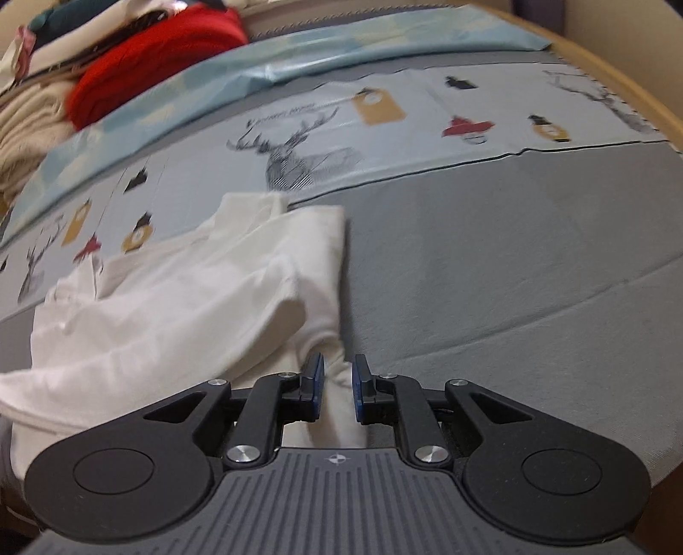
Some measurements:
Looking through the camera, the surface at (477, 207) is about 12 inches away.
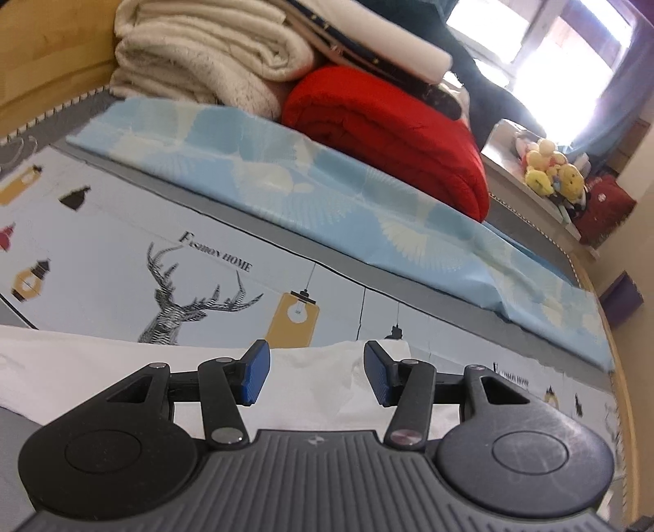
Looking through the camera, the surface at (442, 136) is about 24 inches away.
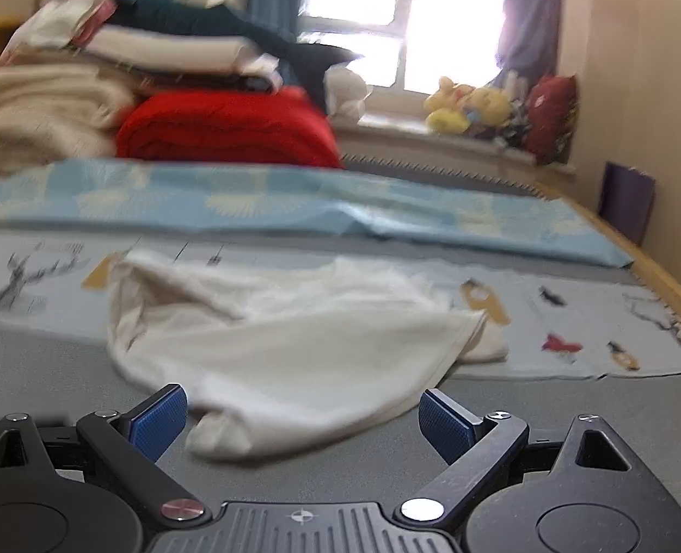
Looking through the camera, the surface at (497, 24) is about 73 inches away.
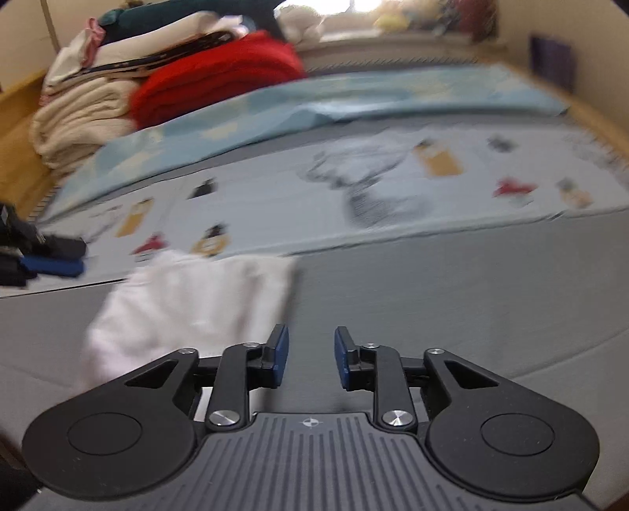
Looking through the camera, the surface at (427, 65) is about 39 inches away.
